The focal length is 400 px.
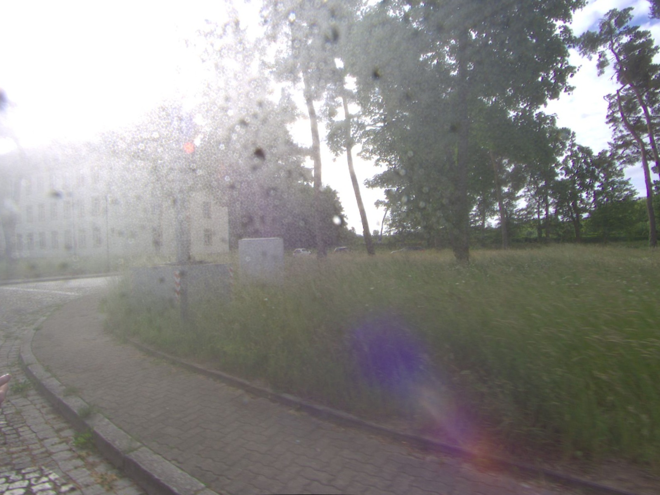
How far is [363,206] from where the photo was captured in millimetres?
32883

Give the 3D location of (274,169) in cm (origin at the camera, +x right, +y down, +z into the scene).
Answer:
(-163, -217, 1172)

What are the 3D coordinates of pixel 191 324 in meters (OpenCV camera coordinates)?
(-2.04, 1.09, 5.82)

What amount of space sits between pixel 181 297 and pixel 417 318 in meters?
3.96

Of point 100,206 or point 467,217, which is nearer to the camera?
point 467,217

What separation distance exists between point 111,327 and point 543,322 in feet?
22.6

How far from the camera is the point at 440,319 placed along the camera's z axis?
4.15 m

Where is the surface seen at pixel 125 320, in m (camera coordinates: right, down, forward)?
(-3.59, 1.23, 6.88)

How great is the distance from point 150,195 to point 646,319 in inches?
1923

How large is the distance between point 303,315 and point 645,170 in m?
47.5

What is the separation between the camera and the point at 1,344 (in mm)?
6747

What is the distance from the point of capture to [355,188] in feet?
109

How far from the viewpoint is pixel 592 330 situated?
11.6 ft

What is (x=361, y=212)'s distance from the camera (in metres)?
32.9

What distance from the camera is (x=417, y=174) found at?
1714 cm

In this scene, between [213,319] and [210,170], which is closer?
[213,319]

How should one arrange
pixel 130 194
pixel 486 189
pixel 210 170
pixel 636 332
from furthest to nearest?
pixel 130 194, pixel 210 170, pixel 486 189, pixel 636 332

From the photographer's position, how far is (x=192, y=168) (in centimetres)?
775

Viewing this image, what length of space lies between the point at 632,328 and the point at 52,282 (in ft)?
76.0

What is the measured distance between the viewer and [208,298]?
6223 millimetres

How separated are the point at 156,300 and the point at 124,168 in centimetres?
4213

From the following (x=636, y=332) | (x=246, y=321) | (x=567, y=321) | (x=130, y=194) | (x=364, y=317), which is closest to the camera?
(x=636, y=332)

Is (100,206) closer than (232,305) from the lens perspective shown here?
No
